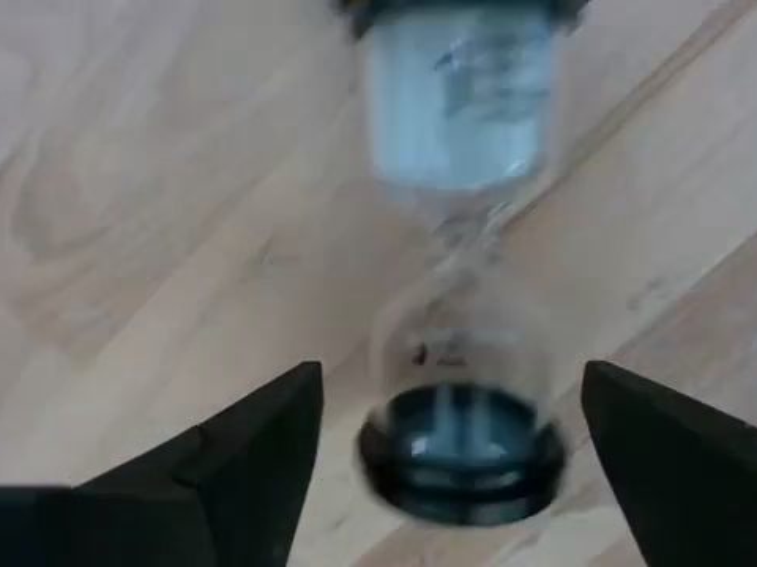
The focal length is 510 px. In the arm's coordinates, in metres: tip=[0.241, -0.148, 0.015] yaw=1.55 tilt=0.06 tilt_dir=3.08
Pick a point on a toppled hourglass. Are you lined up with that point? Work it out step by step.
Toppled hourglass: pixel (461, 268)
Going straight down, the gripper lands at: (450, 377)
Gap right in the image ~ 0.004 m
Gap up in the image ~ 0.019 m
Image right, in the arm's axes = (cos(yaw), sin(yaw)) = (cos(1.55), sin(1.55)) = (0.021, 1.000)
Image up, in the arm's axes = (-sin(yaw), cos(yaw)) = (-1.000, 0.021)
Move = gap right * image right + gap up * image up = 0.004 * (0.021, 1.000) + 0.019 * (-1.000, 0.021) = (-0.019, 0.004) m
Goal = tip + move = (0.241, -0.148) + (-0.019, 0.004) = (0.222, -0.144) m
Length of the move = sqrt((-0.019)**2 + 0.004**2) = 0.019 m
Lined up (within 0.02 m)? 0.019 < 0.02, so yes
